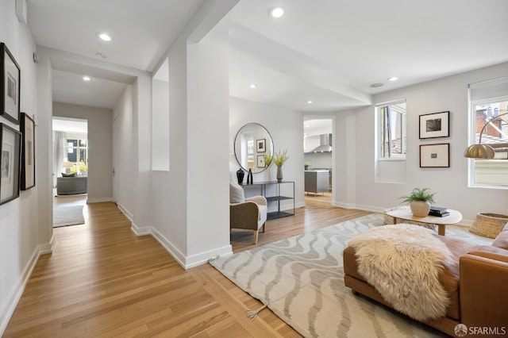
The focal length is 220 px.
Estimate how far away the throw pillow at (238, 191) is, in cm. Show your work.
Opposite edges: (233, 182), (233, 203)
True size ≈ 30.7 cm
Apparent size = 203 − 182 = 21 px
Depth = focal length × true size ÷ apparent size = 220 × 30.7 ÷ 21 = 321.6 cm
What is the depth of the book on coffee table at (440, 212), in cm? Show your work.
Opposite edges: (429, 210), (449, 213)
True size ≈ 26.6 cm
Apparent size = √((449 − 429)² + (213 − 210)²) = 20 px
Depth = focal length × true size ÷ apparent size = 220 × 26.6 ÷ 20 = 292.6 cm
